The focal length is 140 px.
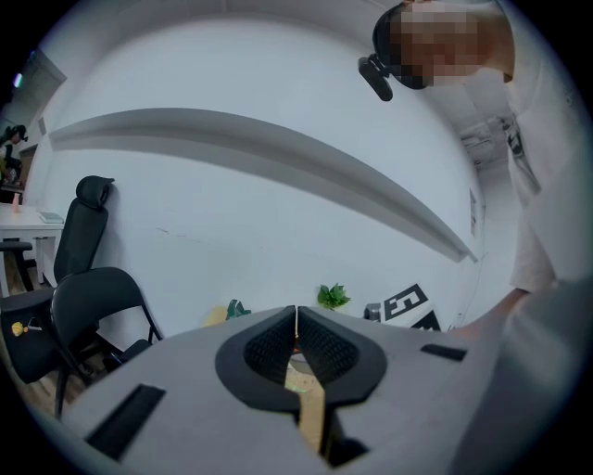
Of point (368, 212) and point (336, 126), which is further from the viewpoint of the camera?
point (368, 212)

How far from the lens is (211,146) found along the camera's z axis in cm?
53.2

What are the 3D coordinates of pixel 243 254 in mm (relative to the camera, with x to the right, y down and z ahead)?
(-230, 77, 579)

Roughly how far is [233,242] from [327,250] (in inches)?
17.23

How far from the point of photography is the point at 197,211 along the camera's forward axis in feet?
1.739

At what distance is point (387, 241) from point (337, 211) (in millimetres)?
397

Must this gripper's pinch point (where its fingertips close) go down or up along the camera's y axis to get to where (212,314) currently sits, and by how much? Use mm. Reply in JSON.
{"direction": "down", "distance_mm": 257}

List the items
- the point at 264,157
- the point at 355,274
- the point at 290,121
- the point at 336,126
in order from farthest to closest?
the point at 355,274, the point at 264,157, the point at 336,126, the point at 290,121

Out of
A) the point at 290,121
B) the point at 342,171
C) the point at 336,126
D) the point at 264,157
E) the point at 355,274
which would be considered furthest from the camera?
the point at 355,274

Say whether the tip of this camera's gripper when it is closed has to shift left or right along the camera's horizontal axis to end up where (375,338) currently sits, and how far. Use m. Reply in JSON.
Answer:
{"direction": "right", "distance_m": 0.030}

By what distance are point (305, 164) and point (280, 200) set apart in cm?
22.5

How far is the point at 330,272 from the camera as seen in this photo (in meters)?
0.679

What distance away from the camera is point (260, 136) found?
526mm

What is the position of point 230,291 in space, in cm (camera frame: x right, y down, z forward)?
(-29.7, 24.5, 56.8)

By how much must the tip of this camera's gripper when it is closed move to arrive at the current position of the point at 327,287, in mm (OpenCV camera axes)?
(149, 201, 566)

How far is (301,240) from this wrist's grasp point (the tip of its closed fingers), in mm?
531

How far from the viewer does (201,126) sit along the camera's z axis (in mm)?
474

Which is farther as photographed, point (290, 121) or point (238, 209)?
point (238, 209)

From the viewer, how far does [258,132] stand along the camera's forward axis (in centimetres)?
49.6

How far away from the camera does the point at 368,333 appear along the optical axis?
0.193 feet

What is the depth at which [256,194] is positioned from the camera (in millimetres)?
587

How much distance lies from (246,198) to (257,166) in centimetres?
15.6

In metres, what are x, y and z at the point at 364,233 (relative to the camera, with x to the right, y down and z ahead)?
(0.374, -0.020, 0.725)

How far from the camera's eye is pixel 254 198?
0.586 meters

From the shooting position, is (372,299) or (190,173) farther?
(372,299)

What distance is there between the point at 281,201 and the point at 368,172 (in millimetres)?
431

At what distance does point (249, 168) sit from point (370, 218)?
2.225 ft
